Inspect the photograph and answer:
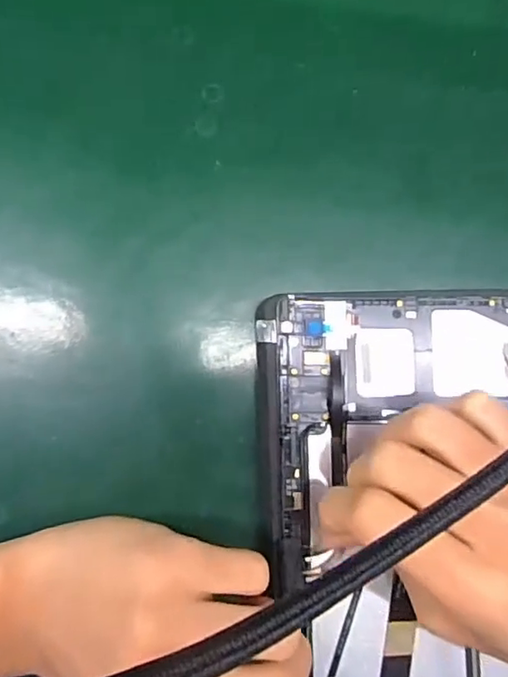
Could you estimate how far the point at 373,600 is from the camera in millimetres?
279

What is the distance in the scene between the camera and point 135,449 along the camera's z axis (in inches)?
11.70

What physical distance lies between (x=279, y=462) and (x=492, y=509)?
0.318 feet

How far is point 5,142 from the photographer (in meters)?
0.31

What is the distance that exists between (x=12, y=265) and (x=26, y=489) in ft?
0.38

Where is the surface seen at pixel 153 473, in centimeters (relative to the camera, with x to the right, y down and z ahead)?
(-5.2, 6.9, 29.6)

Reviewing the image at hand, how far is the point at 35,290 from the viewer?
29.9 cm

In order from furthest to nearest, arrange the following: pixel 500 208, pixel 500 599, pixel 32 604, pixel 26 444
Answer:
pixel 500 208, pixel 26 444, pixel 32 604, pixel 500 599

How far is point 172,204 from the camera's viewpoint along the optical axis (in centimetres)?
31.1

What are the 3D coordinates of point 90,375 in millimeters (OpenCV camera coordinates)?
(-86, 19, 299)

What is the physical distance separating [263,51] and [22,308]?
0.644 feet

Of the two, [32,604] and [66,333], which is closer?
[32,604]

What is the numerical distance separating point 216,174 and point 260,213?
0.03m

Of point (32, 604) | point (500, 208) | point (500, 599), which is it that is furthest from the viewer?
point (500, 208)

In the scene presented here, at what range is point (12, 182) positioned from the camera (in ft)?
1.00

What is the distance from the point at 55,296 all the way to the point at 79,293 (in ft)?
0.04

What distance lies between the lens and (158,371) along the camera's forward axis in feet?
0.99

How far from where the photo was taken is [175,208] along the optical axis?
0.31 meters

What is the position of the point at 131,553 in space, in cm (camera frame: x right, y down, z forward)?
(-4.8, 8.4, 22.8)

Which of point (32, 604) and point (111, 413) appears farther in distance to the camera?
point (111, 413)

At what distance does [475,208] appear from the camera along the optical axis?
327 mm

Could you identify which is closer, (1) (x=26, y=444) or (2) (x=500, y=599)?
(2) (x=500, y=599)

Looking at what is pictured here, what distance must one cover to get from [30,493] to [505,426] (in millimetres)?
223
